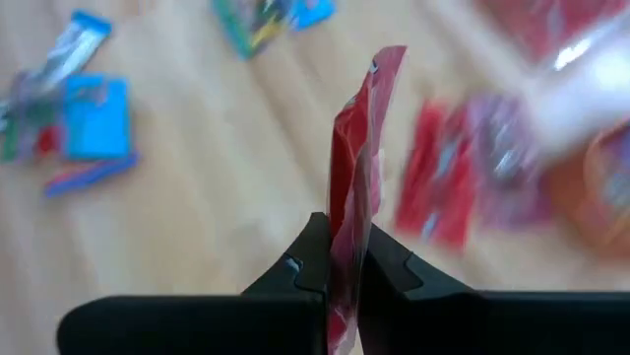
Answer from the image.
1. The red candy packet at [436, 201] — how wide is it in reality, in centimetres? A rough figure will do.
about 6 cm
2. Could you estimate how far the red candy packet at [436, 201] is from the camera, in centimetres? A rough figure will do.
about 25 cm
3. Looking at this picture, how long is the red candy packet at [436, 201], in centimetres? A rough figure will do.
about 11 cm
